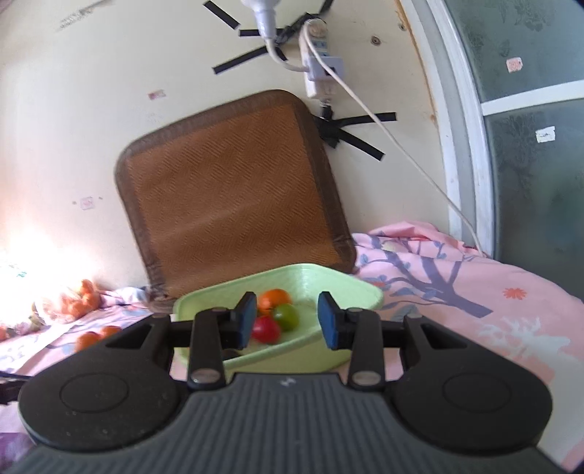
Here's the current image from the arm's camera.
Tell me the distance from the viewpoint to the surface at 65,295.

The surface at 65,295 sits 40.5 cm from the camera.

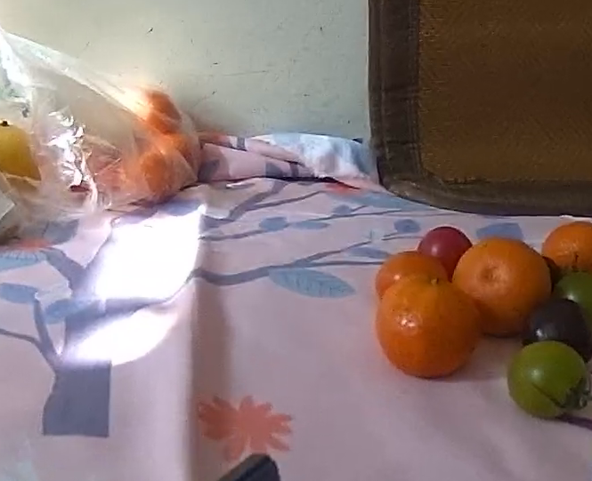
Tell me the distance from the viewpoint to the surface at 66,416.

The surface at 66,416 sits 20.8 cm from the camera.

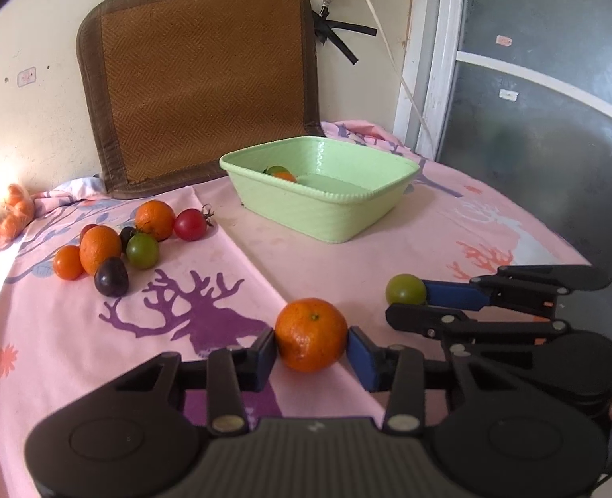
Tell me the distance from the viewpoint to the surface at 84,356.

The surface at 84,356 sits 13.9 cm from the camera.

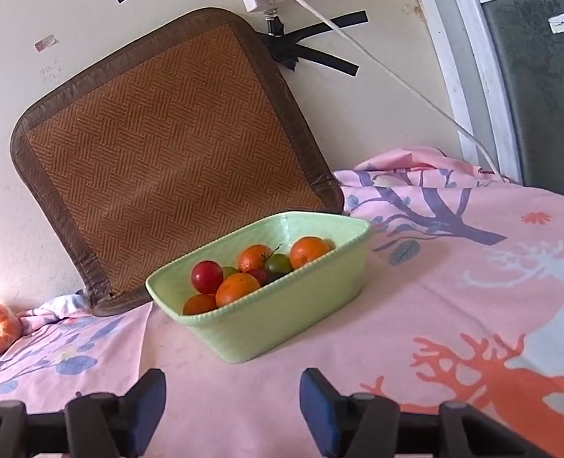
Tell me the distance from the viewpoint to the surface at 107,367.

The surface at 107,367 sits 34.7 cm from the camera.

